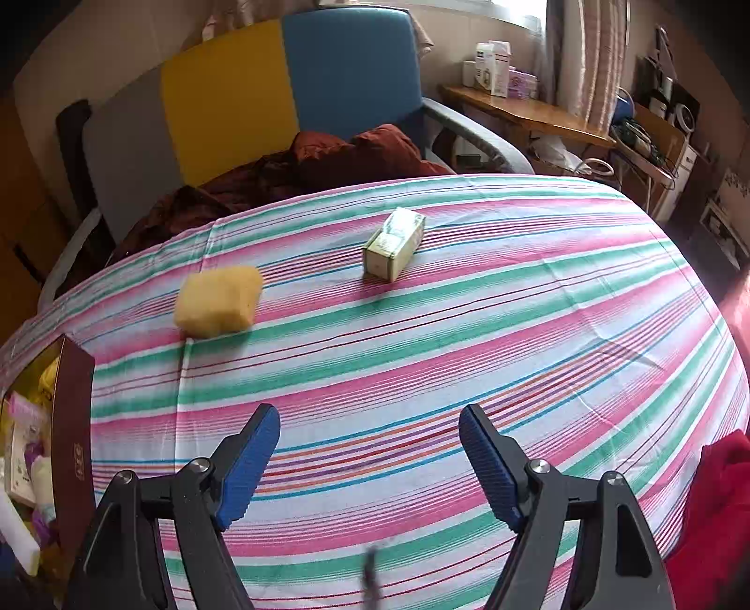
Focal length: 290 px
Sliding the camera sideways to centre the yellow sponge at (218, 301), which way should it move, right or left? Left.
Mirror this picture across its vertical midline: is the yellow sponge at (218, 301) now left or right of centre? Right.
